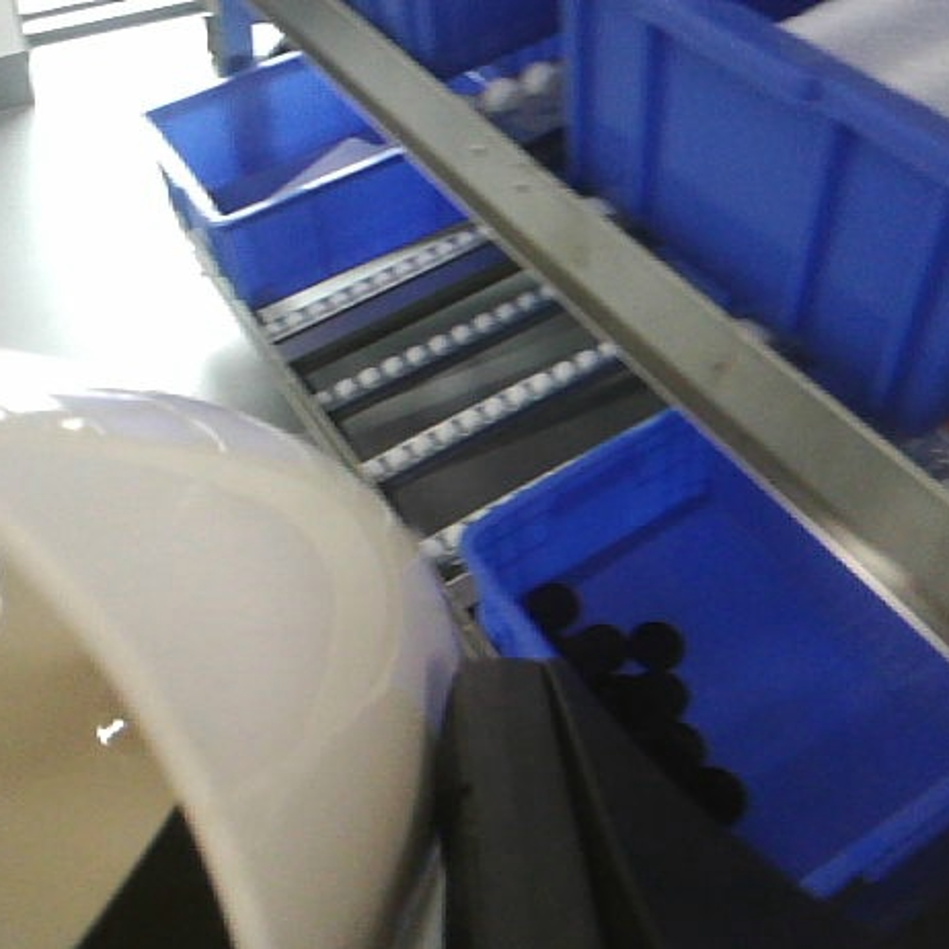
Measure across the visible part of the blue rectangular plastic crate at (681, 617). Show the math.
Physical size ≈ 46.6 cm
Endpoints: (537, 484), (925, 842)
Size in the image = √((925 − 537)² + (842 − 484)²) = 528 px
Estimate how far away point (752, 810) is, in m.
0.993
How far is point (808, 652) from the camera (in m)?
1.061
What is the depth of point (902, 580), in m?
0.483
